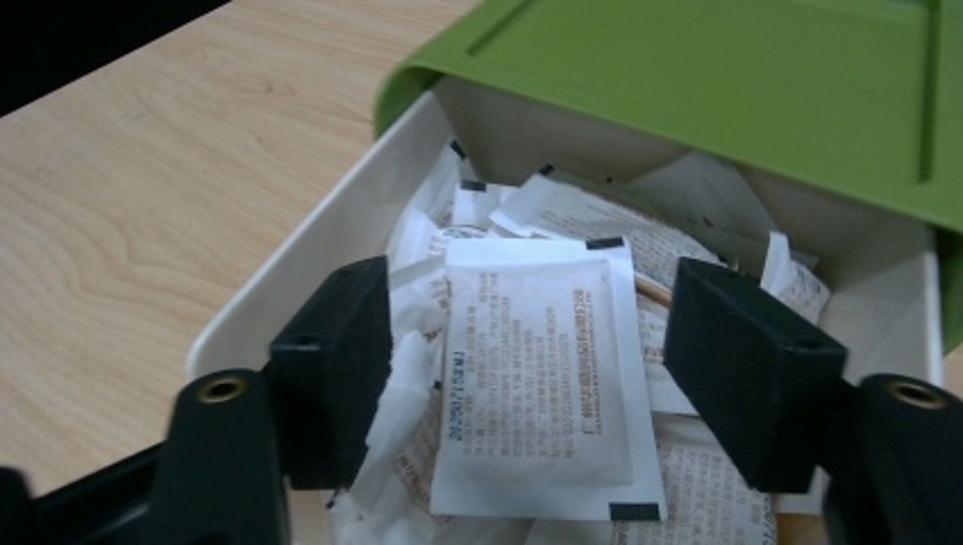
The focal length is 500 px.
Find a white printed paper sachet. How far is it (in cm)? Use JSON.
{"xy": [546, 450], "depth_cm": 11.2}
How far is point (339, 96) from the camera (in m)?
0.357
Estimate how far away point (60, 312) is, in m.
0.247
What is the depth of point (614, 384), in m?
0.116
